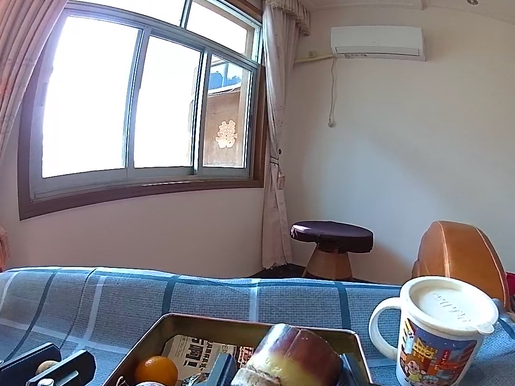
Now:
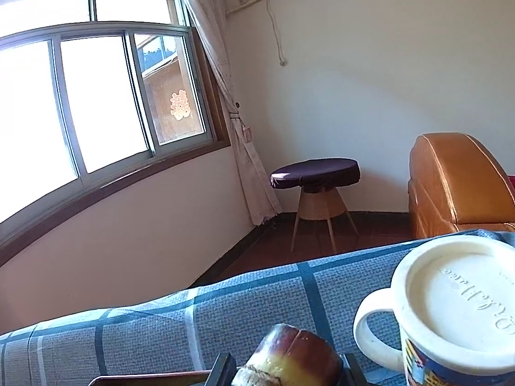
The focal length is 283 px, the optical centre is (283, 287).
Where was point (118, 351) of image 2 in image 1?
[185, 304]
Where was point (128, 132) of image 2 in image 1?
[178, 143]
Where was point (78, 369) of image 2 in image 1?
[139, 309]
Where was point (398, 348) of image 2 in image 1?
[395, 345]
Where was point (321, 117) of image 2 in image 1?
[351, 184]
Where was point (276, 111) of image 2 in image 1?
[312, 167]
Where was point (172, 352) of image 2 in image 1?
[234, 313]
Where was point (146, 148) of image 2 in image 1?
[190, 165]
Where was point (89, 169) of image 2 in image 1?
[136, 164]
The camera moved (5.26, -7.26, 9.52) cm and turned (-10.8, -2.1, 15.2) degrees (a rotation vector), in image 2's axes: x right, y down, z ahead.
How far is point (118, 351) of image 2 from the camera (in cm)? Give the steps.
Same point in image 1: (185, 304)
Lens distortion: too large to triangulate
Depth ≈ 22.7 cm
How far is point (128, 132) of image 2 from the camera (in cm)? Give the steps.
Same point in image 1: (178, 143)
Lens distortion: too large to triangulate
Depth ≈ 129.4 cm
